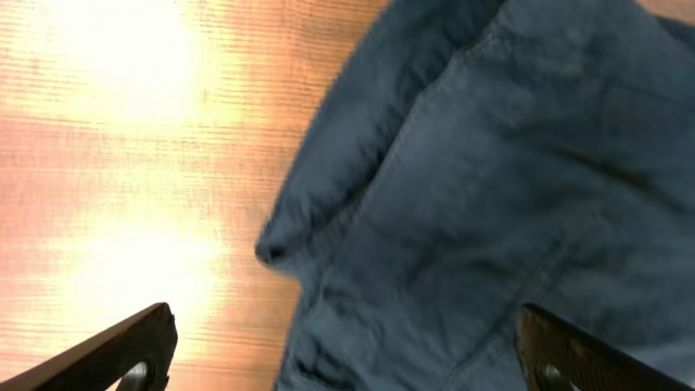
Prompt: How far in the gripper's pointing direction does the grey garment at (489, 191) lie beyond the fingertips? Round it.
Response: 9 cm.

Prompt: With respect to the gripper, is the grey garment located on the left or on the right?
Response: Right.

